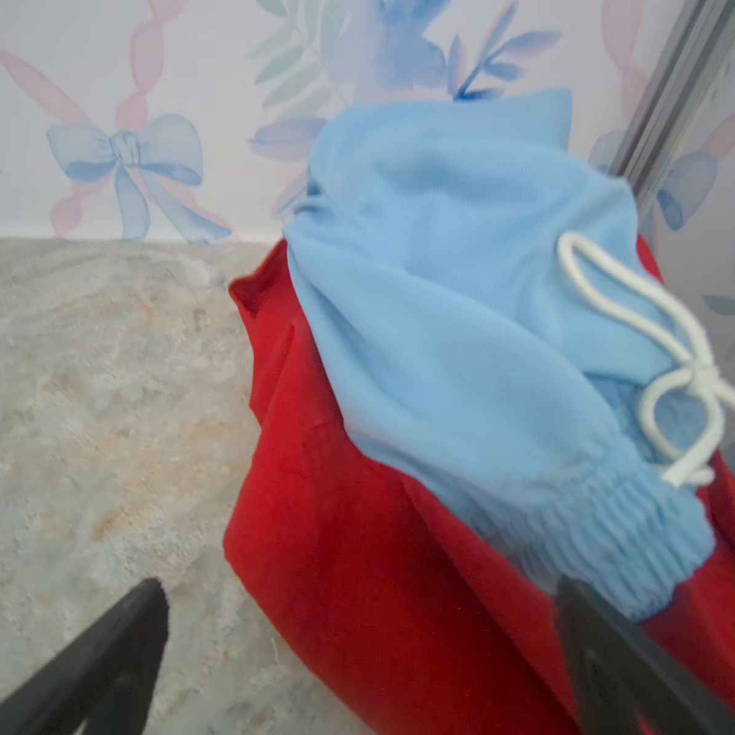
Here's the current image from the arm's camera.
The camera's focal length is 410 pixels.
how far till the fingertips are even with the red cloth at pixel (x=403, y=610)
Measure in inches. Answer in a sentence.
Along where the gripper points, the separation between its tips and the red cloth at pixel (x=403, y=610) is 2.3 inches.

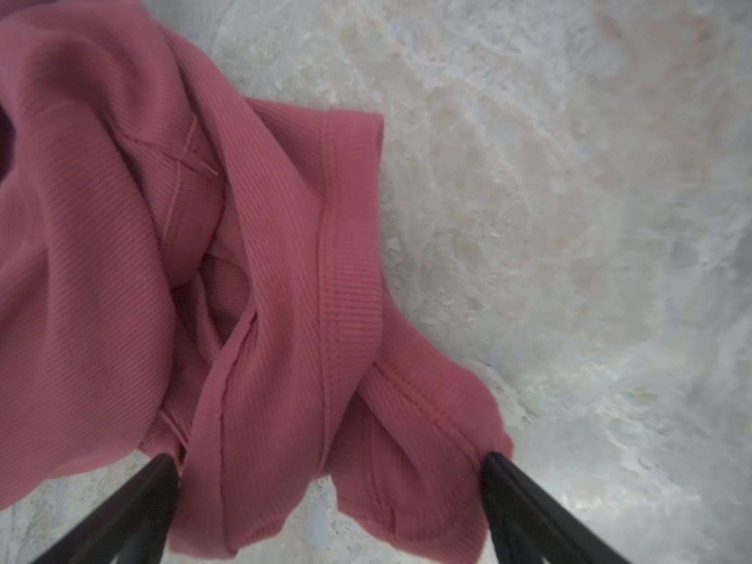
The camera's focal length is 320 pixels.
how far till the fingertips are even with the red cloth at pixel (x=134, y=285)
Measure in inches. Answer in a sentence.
Along where the gripper points, the separation between its tips and the red cloth at pixel (x=134, y=285) is 1.6 inches.

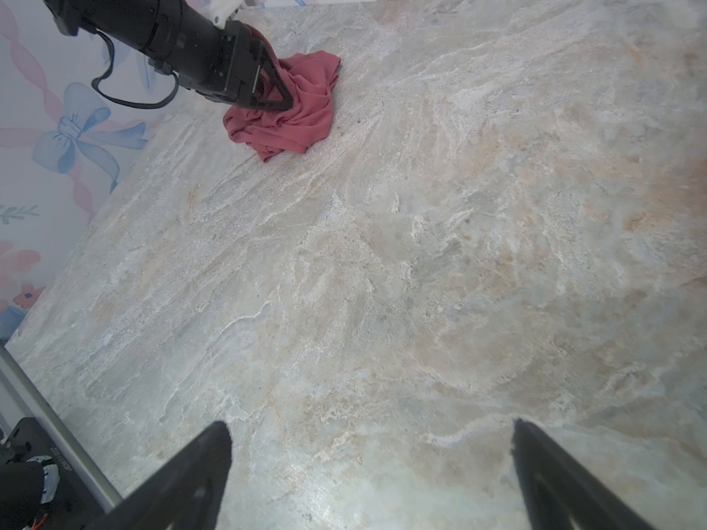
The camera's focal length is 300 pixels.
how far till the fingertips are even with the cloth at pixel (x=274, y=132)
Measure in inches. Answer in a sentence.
Along where the gripper points, the separation between its tips and the cloth at pixel (x=274, y=132) is 14.4 inches.

